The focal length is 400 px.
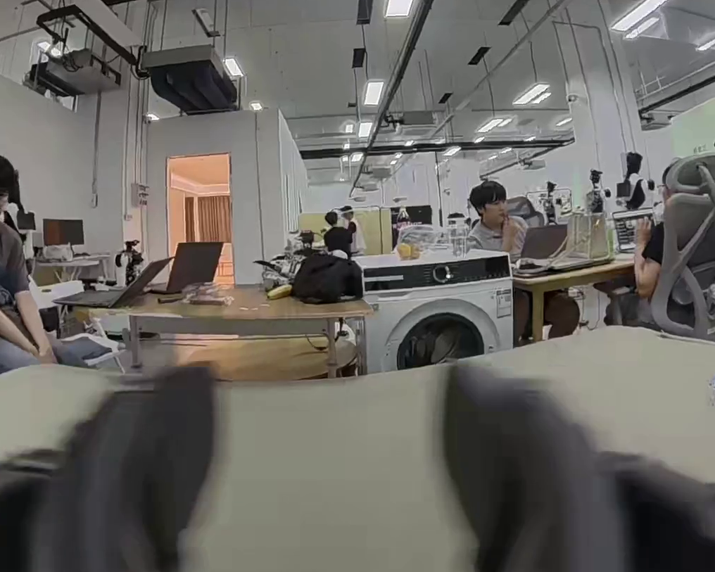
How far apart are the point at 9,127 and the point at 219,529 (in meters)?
5.589

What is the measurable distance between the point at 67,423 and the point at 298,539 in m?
0.584

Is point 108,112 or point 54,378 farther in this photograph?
point 108,112

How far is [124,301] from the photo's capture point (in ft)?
3.855

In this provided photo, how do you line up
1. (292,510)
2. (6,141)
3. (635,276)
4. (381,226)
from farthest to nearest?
(381,226) > (6,141) > (635,276) > (292,510)

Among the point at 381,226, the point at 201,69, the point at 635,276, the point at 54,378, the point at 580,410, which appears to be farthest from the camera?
the point at 381,226

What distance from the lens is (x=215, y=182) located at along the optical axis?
20.411 ft

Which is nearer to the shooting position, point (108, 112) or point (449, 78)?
point (108, 112)

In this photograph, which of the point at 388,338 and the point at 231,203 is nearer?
the point at 388,338

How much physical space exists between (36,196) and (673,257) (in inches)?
245.27

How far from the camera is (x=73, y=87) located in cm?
451.4

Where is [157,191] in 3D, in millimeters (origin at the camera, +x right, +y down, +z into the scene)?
(-3292, -1456, 5929)

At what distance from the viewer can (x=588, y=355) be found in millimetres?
1062

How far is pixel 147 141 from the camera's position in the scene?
5762 mm

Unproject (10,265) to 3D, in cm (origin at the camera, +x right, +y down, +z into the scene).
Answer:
(-133.7, 0.8, 118.0)

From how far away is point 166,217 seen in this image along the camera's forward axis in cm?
602.6

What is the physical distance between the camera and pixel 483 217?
2395 mm

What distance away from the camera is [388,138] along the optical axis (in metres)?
8.761

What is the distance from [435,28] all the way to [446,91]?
1962mm

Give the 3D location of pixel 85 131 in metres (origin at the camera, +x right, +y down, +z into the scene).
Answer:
(-4.307, -2.236, 4.998)

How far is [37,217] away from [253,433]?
5.281 meters

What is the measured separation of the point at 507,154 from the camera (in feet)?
27.584

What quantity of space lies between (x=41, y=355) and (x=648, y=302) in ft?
7.939
